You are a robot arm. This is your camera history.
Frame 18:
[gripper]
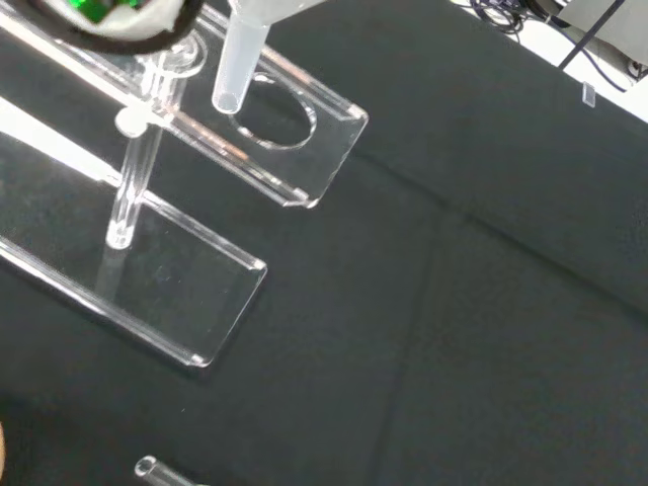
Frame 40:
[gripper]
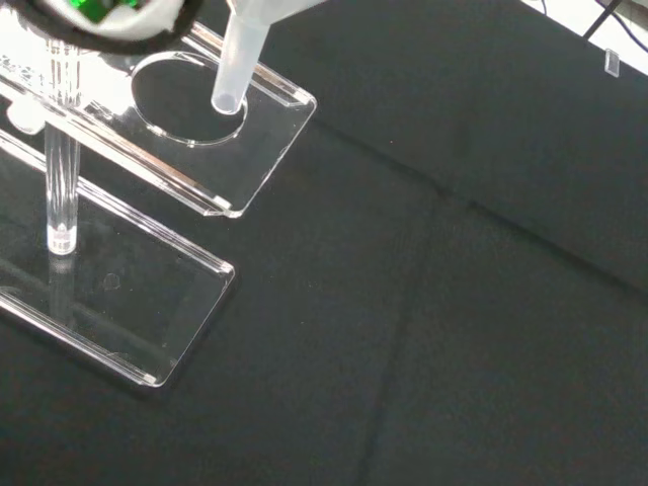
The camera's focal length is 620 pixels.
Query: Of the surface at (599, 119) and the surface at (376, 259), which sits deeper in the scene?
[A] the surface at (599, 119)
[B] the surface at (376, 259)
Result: A
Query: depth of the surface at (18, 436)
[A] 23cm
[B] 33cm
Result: B
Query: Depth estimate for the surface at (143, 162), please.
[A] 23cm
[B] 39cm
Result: A
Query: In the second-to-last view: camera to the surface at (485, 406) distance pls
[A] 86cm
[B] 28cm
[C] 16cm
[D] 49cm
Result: D
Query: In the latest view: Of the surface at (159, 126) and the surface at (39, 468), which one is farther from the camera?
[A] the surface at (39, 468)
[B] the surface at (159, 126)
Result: A
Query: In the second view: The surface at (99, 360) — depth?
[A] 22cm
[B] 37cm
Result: B
